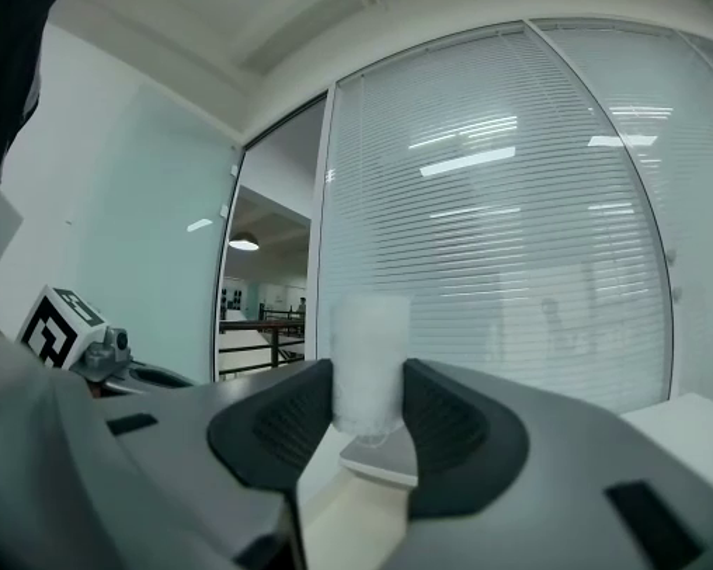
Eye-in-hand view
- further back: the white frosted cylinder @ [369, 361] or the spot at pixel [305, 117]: the spot at pixel [305, 117]
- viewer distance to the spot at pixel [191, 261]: 1150 mm
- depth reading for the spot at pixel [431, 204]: 575 mm
